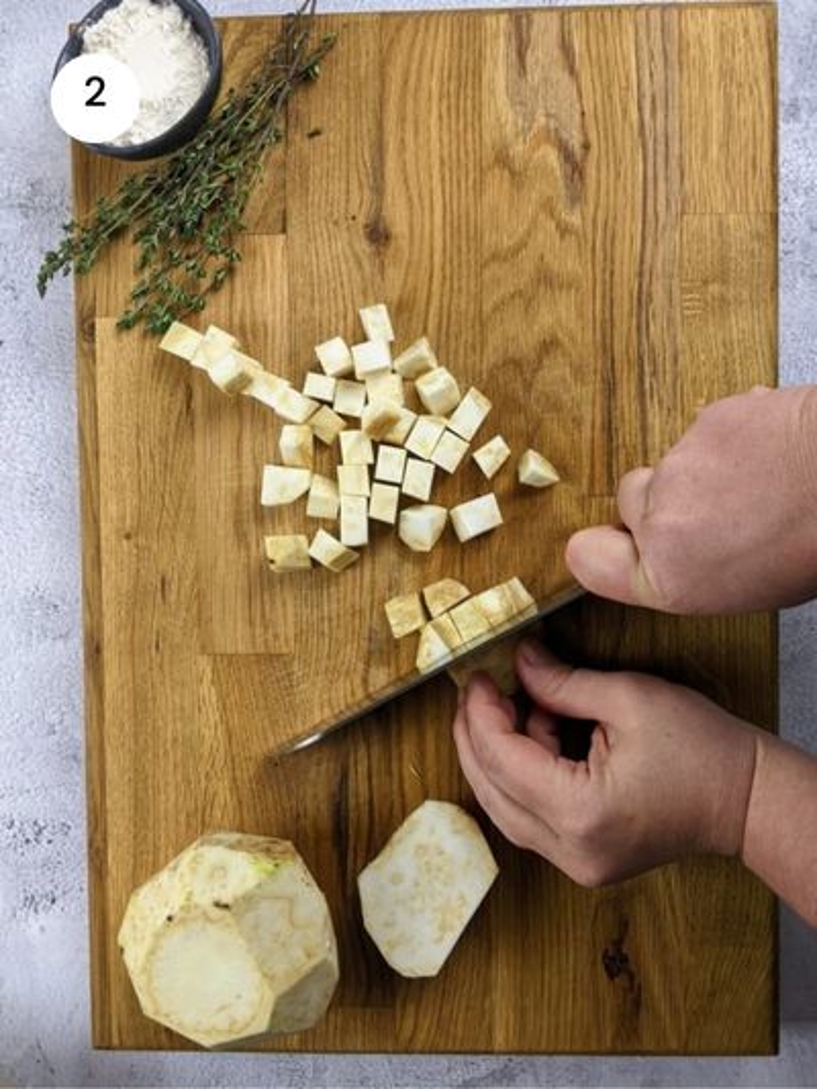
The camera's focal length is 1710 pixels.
The peeled celeriac root located at <231, 942> is roughly ten centimetres across.
The photo places the peeled celeriac root located at <231, 942> at a depth of eighty-two centimetres.
